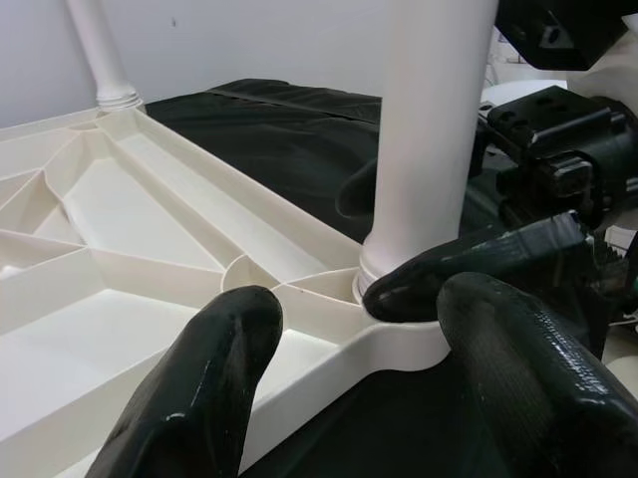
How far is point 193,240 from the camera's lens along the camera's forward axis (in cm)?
27.8

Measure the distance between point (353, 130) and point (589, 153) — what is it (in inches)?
12.86

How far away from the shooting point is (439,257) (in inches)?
5.91

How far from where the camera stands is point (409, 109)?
151 millimetres

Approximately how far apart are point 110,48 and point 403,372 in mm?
524

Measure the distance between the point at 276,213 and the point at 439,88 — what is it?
0.505 ft

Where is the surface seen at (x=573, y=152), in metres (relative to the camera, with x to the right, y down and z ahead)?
(0.086, -0.032, 0.143)

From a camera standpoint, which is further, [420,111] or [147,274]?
[147,274]

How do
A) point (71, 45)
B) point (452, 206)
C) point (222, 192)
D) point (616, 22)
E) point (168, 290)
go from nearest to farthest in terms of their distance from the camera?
point (616, 22), point (452, 206), point (168, 290), point (222, 192), point (71, 45)

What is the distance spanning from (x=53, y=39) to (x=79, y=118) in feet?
0.301

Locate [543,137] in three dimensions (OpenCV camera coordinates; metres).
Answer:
(0.077, -0.038, 0.145)

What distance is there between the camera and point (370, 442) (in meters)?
0.163

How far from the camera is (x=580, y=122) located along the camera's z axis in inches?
5.62

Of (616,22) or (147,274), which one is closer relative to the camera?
(616,22)

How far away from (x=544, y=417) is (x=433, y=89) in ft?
0.382

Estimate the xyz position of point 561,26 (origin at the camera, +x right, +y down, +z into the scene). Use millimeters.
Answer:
(75, -70, 130)

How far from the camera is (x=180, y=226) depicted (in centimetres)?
29.5

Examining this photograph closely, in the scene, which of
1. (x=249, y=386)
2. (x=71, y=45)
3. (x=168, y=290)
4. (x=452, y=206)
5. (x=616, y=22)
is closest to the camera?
(x=249, y=386)

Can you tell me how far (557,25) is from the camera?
13.1cm

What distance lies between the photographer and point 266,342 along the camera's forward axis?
91 mm

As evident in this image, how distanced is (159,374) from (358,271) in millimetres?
141

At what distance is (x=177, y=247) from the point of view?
270 mm

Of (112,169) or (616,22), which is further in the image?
(112,169)
